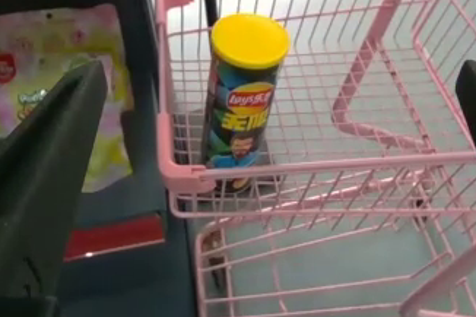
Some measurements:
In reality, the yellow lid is 65 mm wide.
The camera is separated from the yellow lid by 411 mm.
